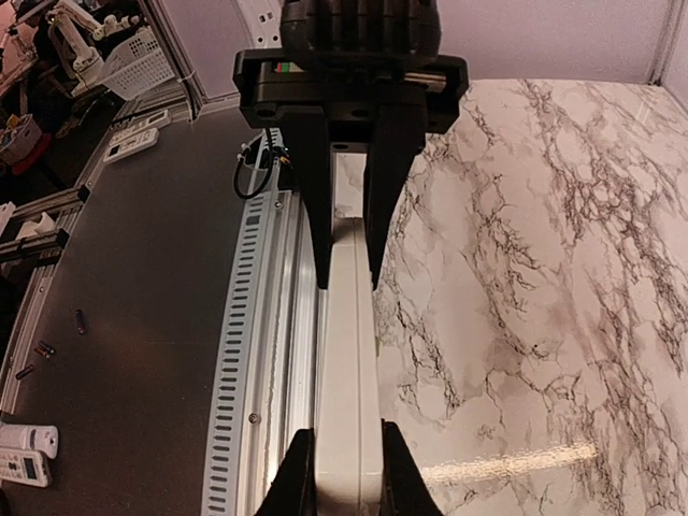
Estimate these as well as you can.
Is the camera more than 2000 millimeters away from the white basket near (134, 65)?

no

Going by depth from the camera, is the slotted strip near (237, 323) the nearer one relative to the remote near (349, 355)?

no

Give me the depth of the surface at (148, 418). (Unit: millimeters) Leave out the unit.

357

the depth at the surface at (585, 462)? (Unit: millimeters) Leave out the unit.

252

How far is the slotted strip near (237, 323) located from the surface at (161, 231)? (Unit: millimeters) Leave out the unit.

216

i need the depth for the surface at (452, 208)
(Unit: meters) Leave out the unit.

0.438

